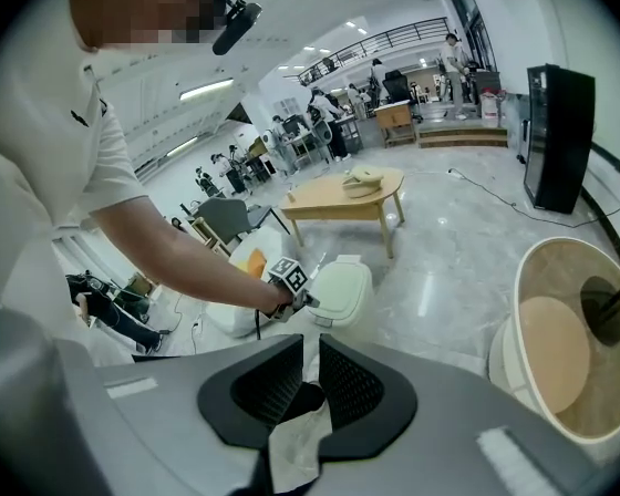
Could you estimate how far pixel (213,316) is from the camera?
around 111.4 cm

Tell me whether pixel (340,138) is closer to the camera than pixel (303,166).
yes

What is the depth separation between pixel (414,299) and pixel (260,169), the farther of the two?
around 379.3 cm

What depth does the camera see pixel (215,281) at?
around 30.4 cm

